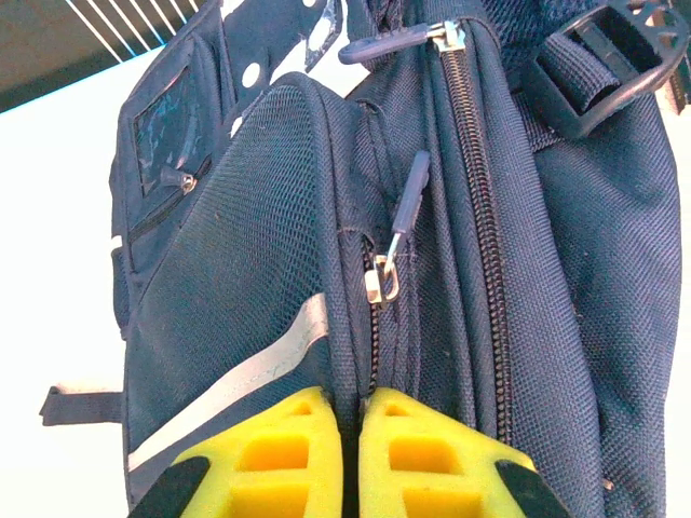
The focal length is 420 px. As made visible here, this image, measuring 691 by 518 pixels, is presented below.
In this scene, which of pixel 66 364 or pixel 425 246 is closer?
pixel 425 246

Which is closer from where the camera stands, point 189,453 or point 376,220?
point 189,453

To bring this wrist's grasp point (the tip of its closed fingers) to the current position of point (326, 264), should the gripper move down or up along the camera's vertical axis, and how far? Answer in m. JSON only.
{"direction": "up", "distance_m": 0.033}

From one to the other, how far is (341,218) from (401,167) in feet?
0.09

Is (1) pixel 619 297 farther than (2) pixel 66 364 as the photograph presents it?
No

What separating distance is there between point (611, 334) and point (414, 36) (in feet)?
0.32

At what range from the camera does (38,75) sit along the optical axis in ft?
1.58

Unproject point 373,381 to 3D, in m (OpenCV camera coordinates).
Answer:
(0.006, 0.026, 0.089)

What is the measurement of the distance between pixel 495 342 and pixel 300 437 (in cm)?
4.9

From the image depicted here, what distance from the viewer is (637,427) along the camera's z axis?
96mm

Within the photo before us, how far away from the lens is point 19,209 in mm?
439

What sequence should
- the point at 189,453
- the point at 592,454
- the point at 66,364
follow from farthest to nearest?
the point at 66,364, the point at 592,454, the point at 189,453

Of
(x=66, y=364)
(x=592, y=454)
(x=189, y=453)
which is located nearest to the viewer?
(x=189, y=453)

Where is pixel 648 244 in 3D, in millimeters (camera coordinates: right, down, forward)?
(79, -4, 108)

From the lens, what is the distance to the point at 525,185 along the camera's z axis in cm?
10.6

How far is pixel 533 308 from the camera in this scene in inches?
3.79

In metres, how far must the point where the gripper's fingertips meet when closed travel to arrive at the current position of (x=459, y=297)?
0.04

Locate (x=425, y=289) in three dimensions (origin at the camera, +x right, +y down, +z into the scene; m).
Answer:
(0.020, 0.008, 0.104)

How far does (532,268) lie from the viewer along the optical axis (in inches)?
3.90

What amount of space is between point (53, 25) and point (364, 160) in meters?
0.51

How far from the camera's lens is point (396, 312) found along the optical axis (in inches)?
3.83

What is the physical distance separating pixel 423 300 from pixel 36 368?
411 mm

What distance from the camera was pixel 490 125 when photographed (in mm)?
113

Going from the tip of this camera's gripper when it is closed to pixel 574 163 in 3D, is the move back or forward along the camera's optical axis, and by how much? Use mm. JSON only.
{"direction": "forward", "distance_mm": 33}

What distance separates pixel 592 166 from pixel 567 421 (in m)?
0.07

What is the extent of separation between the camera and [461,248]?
0.10 m

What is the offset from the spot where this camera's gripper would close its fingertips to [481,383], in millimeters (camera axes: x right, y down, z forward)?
(29, -6, 0)
